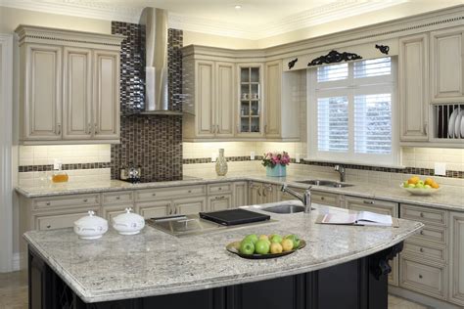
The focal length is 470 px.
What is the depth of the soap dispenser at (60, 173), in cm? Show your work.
Edges: (57, 160), (57, 183)
Real span: about 26.6 cm
Apparent span = 183 - 160 = 23 px
Depth = focal length * real span / apparent span = 470 * 26.6 / 23 = 543.6 cm
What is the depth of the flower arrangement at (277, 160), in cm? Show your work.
Edges: (261, 160), (290, 158)
Real span: about 37.5 cm
Apparent span = sqrt((290 - 261)^2 + (160 - 158)^2) = 29 px
Depth = focal length * real span / apparent span = 470 * 37.5 / 29 = 607.8 cm
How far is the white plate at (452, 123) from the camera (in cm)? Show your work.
Edges: (454, 108), (450, 137)
Real span: about 26.9 cm
Apparent span = sqrt((454 - 450)^2 + (137 - 108)^2) = 29 px
Depth = focal length * real span / apparent span = 470 * 26.9 / 29 = 436.0 cm
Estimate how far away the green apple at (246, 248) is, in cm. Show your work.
Edges: (239, 248), (254, 248)
Real span: about 7.8 cm
Apparent span = 254 - 239 = 15 px
Depth = focal length * real span / apparent span = 470 * 7.8 / 15 = 244.4 cm
